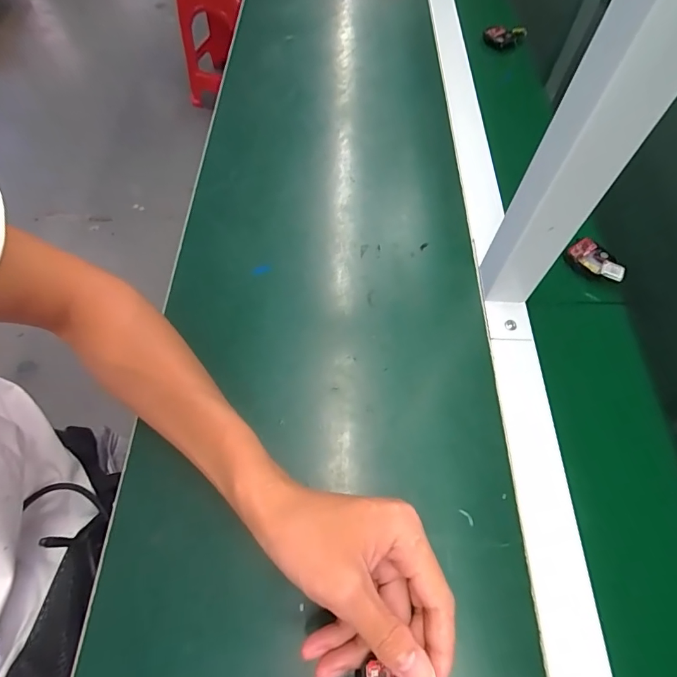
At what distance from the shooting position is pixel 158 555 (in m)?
0.292

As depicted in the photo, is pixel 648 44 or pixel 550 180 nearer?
pixel 648 44

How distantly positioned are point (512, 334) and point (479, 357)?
4.0cm

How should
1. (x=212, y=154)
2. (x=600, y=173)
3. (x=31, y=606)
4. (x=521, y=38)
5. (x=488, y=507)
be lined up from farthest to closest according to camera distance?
(x=521, y=38) > (x=212, y=154) > (x=31, y=606) > (x=488, y=507) > (x=600, y=173)

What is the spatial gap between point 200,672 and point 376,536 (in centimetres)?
15.1

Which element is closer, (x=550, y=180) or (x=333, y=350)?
(x=550, y=180)

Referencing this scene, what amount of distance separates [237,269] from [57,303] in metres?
0.155

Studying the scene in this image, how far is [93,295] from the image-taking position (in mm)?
313

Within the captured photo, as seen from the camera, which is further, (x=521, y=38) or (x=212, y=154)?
(x=521, y=38)

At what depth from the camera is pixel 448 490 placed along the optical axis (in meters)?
0.316

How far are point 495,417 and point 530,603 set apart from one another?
0.129 m

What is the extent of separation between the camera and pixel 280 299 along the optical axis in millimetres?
399

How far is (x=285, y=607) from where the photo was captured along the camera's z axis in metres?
0.284

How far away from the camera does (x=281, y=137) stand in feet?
1.665

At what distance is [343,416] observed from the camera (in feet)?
1.127

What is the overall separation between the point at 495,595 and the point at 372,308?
0.798 feet

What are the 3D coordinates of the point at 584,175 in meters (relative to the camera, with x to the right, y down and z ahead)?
(0.159, -0.105, 0.270)

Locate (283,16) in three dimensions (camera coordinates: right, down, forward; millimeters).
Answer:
(-86, -501, 652)

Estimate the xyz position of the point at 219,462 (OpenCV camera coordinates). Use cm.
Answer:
(-7.5, 7.9, 26.5)

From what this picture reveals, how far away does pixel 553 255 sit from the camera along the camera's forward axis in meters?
0.335

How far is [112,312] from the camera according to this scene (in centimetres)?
31.9

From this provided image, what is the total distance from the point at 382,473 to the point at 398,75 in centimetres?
50.9

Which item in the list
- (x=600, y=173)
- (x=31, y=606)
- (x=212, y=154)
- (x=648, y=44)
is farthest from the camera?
(x=212, y=154)
